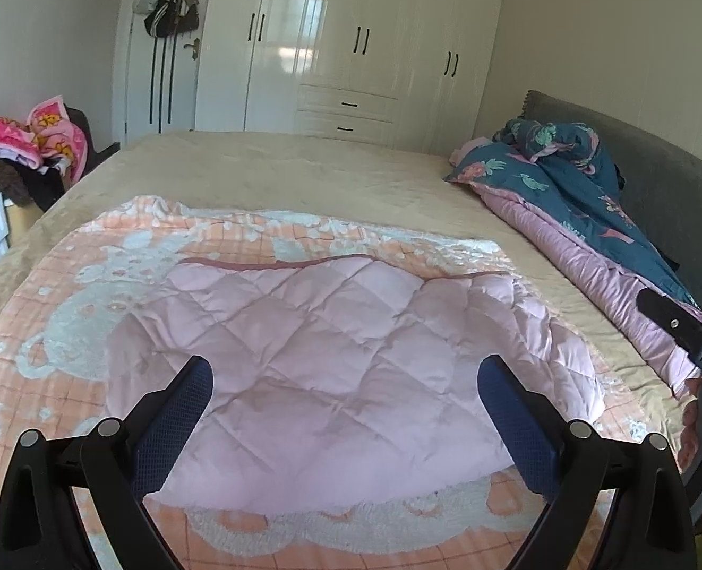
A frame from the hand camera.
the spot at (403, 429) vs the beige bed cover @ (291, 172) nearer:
the spot at (403, 429)
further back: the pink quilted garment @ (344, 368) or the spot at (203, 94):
the spot at (203, 94)
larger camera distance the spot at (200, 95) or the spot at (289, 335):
the spot at (200, 95)
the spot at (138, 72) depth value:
202.8 centimetres
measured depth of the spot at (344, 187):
95.9 centimetres
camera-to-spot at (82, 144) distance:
131.6 centimetres
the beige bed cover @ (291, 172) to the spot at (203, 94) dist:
168.2 centimetres
